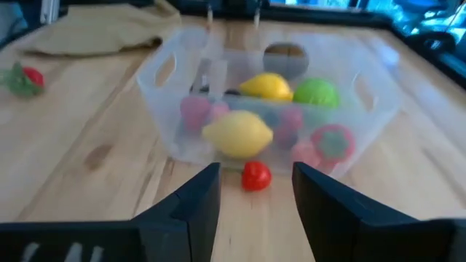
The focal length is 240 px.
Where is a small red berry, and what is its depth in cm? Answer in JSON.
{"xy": [255, 175], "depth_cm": 19.6}
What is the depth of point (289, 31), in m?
0.53
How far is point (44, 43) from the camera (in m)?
0.38
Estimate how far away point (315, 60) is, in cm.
42.6
